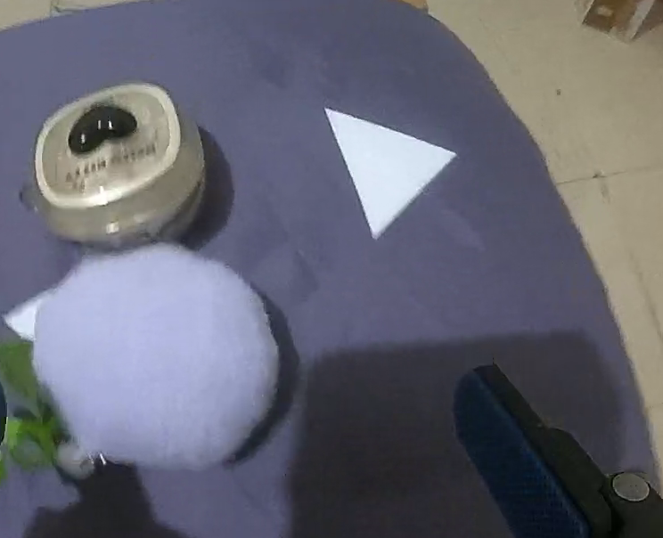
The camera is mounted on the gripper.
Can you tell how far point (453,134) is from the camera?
216 mm
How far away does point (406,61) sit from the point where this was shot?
231 mm
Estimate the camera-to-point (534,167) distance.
214 mm
